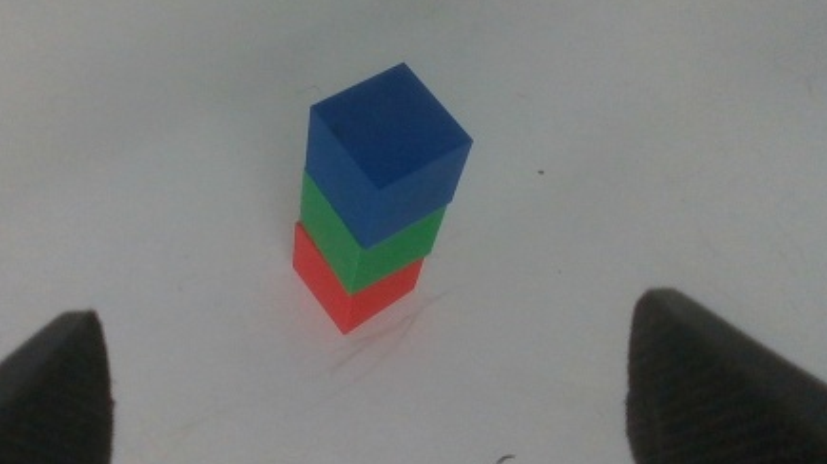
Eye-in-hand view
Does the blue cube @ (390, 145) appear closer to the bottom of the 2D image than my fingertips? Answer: no
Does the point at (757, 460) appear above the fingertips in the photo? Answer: no
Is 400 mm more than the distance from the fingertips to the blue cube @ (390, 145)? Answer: yes
